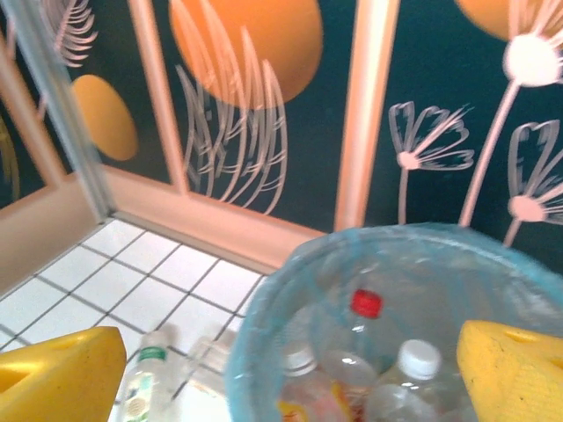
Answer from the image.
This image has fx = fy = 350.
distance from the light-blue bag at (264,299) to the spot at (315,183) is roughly 0.30 m
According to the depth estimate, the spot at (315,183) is 0.54 m from the camera.
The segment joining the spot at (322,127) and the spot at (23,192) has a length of 0.62 m.
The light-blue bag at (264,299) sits 0.27 m from the camera.
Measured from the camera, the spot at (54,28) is 0.61 m away.
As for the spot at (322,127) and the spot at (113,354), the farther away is the spot at (322,127).
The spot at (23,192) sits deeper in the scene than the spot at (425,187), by 0.23 m.
